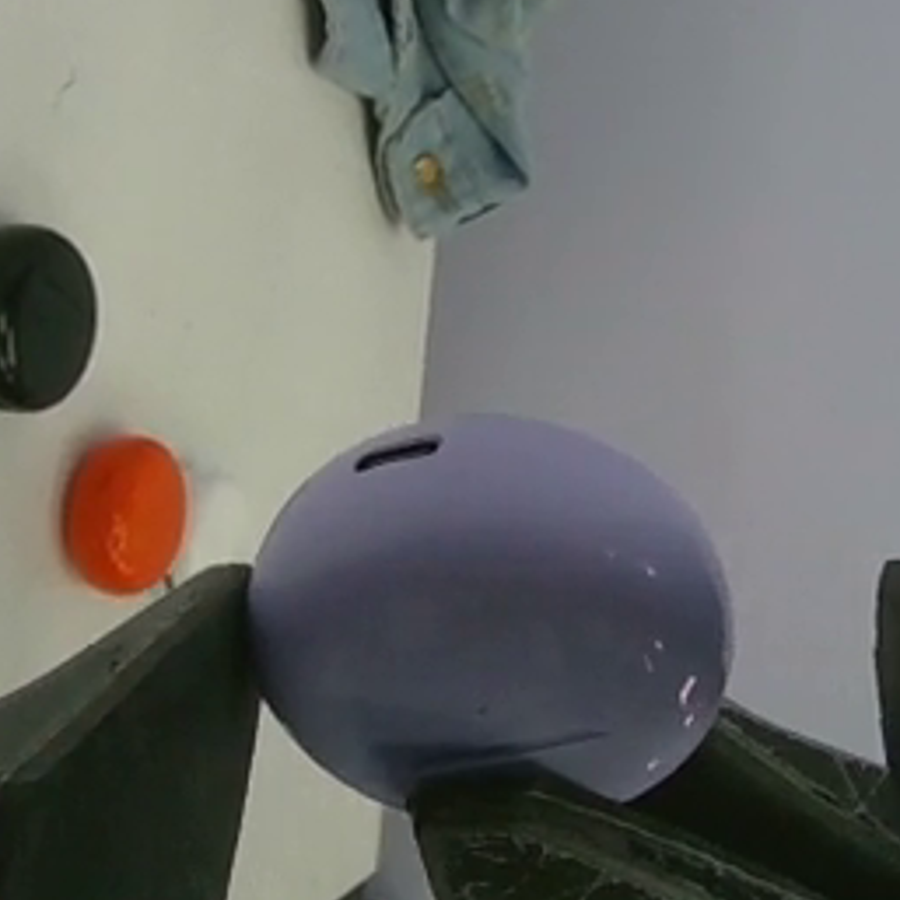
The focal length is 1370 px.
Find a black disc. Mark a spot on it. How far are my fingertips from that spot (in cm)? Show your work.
Where the fingertips would meet: pixel (563, 594), depth ≈ 14.9 cm
Black disc: pixel (19, 316), depth ≈ 34.2 cm
Forward = object depth - fingertip depth = 34.2 - 14.9 = 19.3 cm
Right of the fingertips ≈ -14.0 cm
Down from the fingertips ≈ -4.4 cm
Straight-line distance = √(forward² + right² + down²) = √(19.3² + (-14.0)² + (-4.4)²) = 24.2 cm
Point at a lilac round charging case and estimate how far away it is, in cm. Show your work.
Pixel: (488, 604)
Edges: (250, 612), (726, 604)
Size in the image = √((726 - 250)² + (612 - 604)²) = 476 px
Physical size ≈ 4.6 cm
Distance from the camera = focal length × physical size / size in the image = 1370 × 4.6 / 476 = 13.2 cm
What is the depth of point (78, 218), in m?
0.395
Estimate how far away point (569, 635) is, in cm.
12.4
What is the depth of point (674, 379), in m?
0.779
